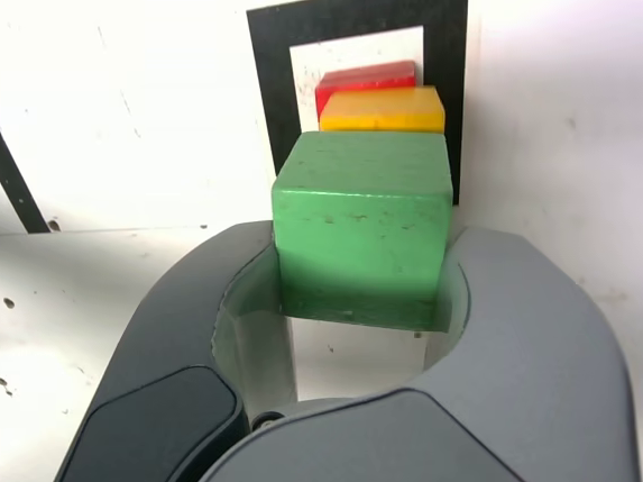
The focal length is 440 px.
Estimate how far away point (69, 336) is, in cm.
36.4
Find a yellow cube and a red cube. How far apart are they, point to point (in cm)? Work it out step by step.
Yellow cube: pixel (384, 109), depth ≈ 14.9 cm
Red cube: pixel (366, 79), depth ≈ 18.2 cm
Offset in the image plane ≈ 2.4 cm
Depth offset = 18.2 - 14.9 = 3.3 cm
Straight-line distance = sqrt(offset in the image plane^2 + depth offset^2) = sqrt(2.4^2 + 3.3^2) = 4.1 cm
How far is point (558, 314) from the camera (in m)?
0.07
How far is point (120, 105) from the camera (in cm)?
24.3
